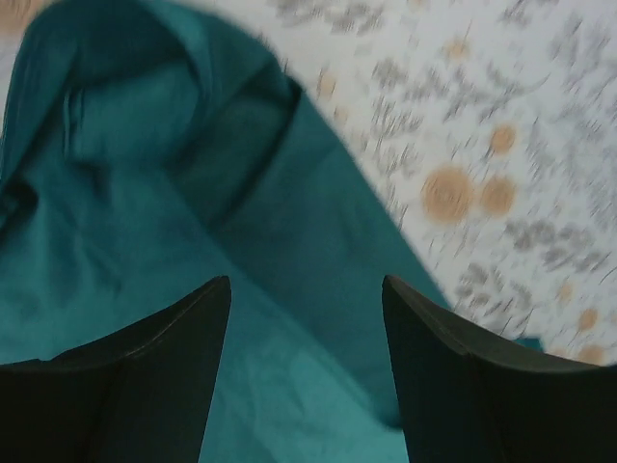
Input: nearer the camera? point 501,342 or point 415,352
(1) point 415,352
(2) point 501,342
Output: 2
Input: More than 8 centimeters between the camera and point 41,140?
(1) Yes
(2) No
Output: 1
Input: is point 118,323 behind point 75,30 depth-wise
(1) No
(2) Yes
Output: 2
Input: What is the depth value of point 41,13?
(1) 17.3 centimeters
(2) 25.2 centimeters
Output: 1
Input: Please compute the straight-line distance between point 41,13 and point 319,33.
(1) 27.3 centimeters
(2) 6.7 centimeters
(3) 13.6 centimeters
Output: 3
